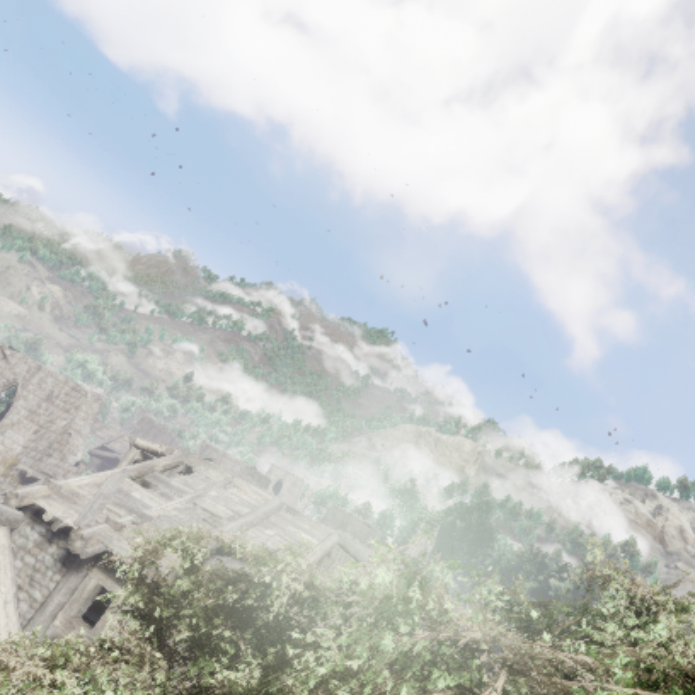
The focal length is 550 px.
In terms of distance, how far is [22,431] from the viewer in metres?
32.1

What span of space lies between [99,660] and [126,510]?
9.33 metres

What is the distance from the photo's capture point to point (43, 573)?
16036 mm

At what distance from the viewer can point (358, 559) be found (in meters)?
18.9

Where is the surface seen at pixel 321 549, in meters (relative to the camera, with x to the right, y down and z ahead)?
(-0.69, 6.47, 18.12)

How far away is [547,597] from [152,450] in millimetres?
67265

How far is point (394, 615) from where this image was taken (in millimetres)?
3239

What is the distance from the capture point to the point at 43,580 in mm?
15941

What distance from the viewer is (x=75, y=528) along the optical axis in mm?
15822

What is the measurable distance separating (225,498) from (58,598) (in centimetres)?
551

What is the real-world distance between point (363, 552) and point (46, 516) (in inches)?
375

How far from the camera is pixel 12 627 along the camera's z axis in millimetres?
11893

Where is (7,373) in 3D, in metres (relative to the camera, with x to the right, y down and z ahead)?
(-19.12, 1.36, 33.83)

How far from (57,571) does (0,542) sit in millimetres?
3544

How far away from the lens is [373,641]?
10.6 ft

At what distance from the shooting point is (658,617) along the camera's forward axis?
6400mm

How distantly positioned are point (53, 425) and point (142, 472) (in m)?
15.9

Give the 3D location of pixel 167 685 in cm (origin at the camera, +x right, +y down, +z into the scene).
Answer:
(-257, 497, 863)
